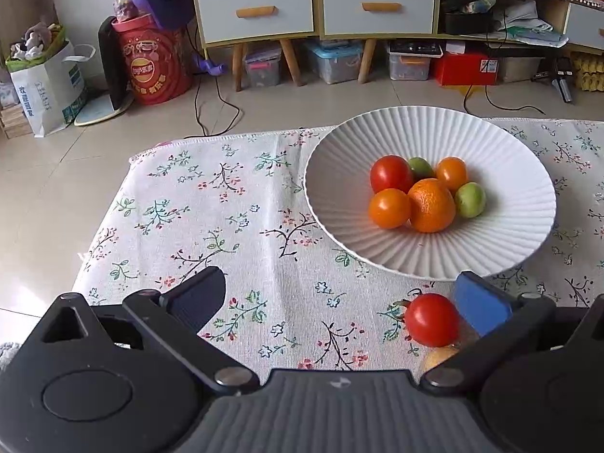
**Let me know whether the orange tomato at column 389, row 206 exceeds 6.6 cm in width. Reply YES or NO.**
NO.

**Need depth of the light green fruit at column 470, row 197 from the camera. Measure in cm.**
About 26.7 cm.

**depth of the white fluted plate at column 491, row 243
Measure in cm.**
About 24.4 cm.

